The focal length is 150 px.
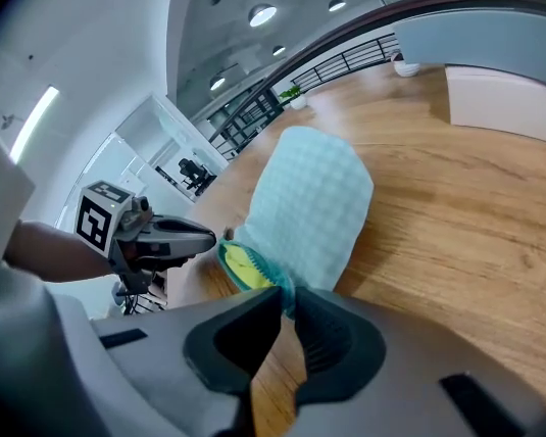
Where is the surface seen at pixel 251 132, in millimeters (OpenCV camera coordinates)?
(-858, -3205, 5301)

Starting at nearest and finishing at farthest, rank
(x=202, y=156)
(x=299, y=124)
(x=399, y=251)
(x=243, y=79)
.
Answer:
(x=399, y=251) < (x=299, y=124) < (x=202, y=156) < (x=243, y=79)

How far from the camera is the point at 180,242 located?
191 millimetres

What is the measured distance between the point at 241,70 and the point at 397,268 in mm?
5968

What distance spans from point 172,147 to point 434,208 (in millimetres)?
5734

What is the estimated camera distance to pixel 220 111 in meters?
4.809

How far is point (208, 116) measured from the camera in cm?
457.8

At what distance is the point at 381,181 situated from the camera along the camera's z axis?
120 millimetres

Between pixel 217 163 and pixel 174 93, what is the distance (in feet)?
5.198

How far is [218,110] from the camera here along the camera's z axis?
4769 millimetres

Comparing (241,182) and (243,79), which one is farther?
(243,79)

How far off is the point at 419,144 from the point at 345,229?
5.13 inches

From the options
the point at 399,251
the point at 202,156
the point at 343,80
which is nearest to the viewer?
the point at 399,251

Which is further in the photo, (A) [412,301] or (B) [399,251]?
(B) [399,251]

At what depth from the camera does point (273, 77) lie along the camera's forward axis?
0.842m

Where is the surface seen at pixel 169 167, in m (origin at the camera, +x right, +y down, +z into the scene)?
(-3.296, -1.547, 4.356)

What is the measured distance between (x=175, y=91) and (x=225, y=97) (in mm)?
3018

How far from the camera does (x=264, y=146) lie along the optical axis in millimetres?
432

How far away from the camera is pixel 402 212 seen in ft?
0.305

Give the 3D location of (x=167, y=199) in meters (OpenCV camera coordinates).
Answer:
(-1.895, -0.318, 2.533)

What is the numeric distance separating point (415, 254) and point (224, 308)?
4.60 inches

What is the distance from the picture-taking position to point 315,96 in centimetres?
49.7
